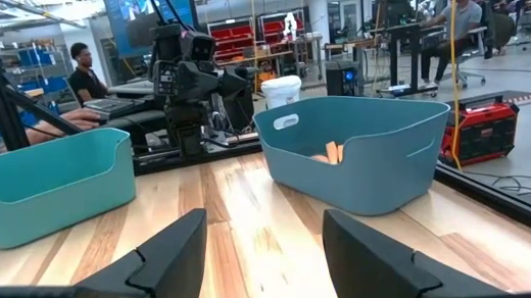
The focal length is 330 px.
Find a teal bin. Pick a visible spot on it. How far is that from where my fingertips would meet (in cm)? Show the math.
Where the fingertips would meet: at (265, 222), depth ≈ 10.9 cm
Teal bin: at (381, 164), depth ≈ 40.8 cm
Forward = object depth - fingertip depth = 40.8 - 10.9 = 29.9 cm
Right of the fingertips ≈ 17.3 cm
Down from the fingertips ≈ -2.0 cm
Straight-line distance = sqrt(forward^2 + right^2 + down^2) = sqrt(29.9^2 + 17.3^2 + (-2.0)^2) = 34.6 cm
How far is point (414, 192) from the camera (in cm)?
45.4
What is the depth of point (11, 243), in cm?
48.9
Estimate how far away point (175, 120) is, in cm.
72.7
